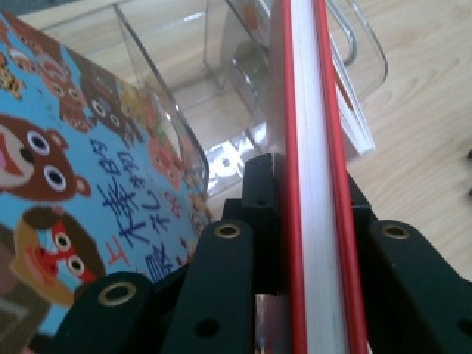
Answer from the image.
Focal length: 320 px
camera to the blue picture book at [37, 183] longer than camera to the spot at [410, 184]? No
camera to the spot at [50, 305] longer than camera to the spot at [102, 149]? No
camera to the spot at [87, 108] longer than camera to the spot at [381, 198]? No
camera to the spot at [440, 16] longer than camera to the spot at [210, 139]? Yes
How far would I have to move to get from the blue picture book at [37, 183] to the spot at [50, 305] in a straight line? 5.1 cm
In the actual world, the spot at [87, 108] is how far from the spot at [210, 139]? 16.3 cm
